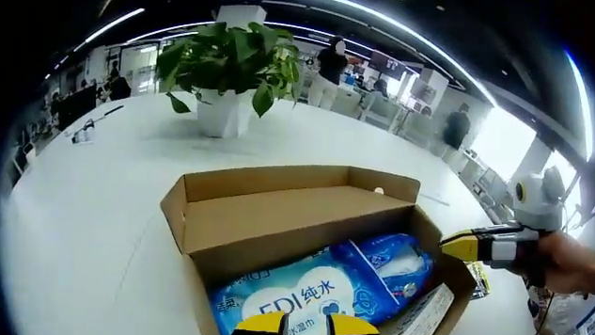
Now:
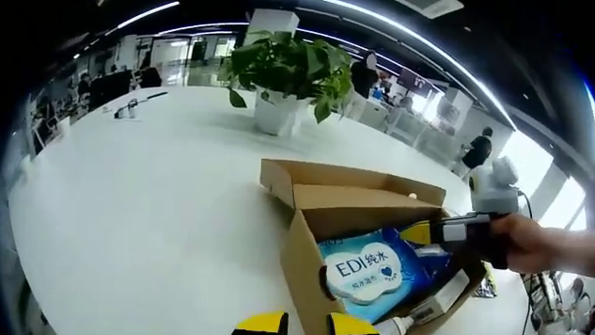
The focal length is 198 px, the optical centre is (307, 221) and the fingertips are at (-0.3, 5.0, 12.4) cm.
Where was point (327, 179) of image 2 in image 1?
[257, 185]
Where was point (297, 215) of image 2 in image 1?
[185, 261]
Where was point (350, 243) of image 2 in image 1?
[281, 273]
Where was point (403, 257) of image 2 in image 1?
[361, 282]
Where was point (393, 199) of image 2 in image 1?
[346, 205]
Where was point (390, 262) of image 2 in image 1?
[337, 295]
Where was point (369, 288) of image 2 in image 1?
out of view
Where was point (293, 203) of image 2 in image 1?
[181, 245]
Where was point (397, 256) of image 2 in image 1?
[350, 282]
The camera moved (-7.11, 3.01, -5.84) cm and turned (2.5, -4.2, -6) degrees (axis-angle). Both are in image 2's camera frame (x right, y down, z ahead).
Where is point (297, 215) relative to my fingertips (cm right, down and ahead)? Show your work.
Same point in image 1: (185, 261)
Lens distortion: too large to triangulate
Estimated depth ≈ 19.0 cm
Right of the camera = (x - centre x) × depth / focal length = (297 - 307) × 19.0 / 198 = -1.0 cm
Down from the camera = (y - centre y) × depth / focal length = (215 - 221) × 19.0 / 198 = -0.6 cm
From the fingertips = (right, down, depth) - fingertips = (-1.0, -0.6, 19.0) - (-0.3, 5.0, 12.4) = (-0.7, -5.6, 6.6) cm
Between the fingers? no
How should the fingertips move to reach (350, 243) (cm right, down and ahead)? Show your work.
Same point in image 1: (281, 273)
Lens distortion: small
Without the rotation = (281, 273) rotated by (-2.5, 4.2, 6) degrees = (290, 280)
Shift in x = 290 - 350 = -60 px
Pixels from centre = 290 - 307 = -17 px
Depth = (focal length × move right - pixels from centre × move ahead) / shift = (198 × (-7.11) - (-17) × (-5.84)) / (-60) = (-1407.78 - 99.28) / (-60) = -1507.06 / (-60) = 25.1 cm
Right of the camera = (x - centre x) × depth / focal length = (350 - 307) × 25.1 / 198 = 5.5 cm
Down from the camera = (y - centre y) × depth / focal length = (243 - 221) × 25.1 / 198 = 2.8 cm
From the fingertips = (right, down, depth) - fingertips = (5.5, 2.8, 25.1) - (-0.3, 5.0, 12.4) = (5.8, -2.2, 12.7) cm
Between the fingers? no
